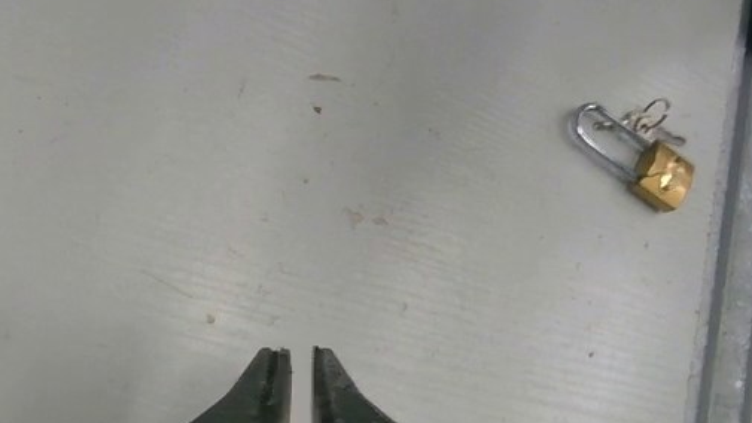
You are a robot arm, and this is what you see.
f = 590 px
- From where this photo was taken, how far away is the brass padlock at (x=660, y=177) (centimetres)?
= 30.5
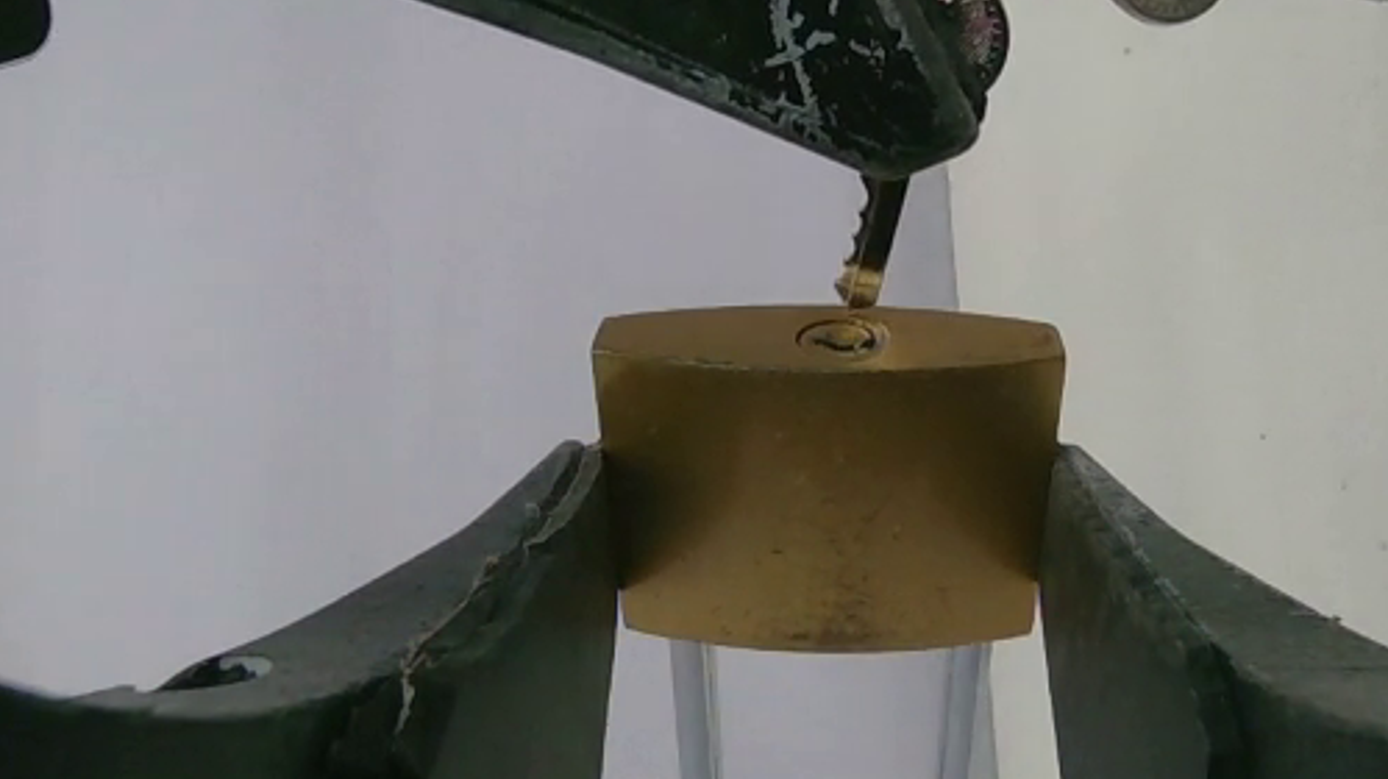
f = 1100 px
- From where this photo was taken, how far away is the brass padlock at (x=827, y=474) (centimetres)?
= 12.2
